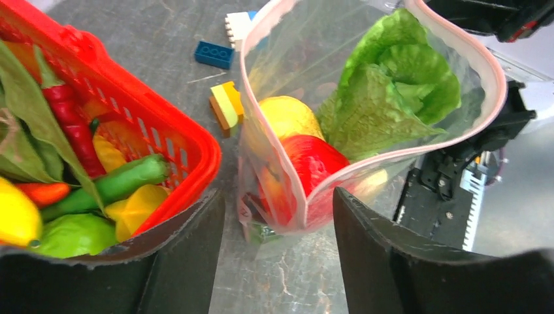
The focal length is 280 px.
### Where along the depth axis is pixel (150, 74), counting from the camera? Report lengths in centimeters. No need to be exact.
48

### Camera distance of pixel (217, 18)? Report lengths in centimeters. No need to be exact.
56

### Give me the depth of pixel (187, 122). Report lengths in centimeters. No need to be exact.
20

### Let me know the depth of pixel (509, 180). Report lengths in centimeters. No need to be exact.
51

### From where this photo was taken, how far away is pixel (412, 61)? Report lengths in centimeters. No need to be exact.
19

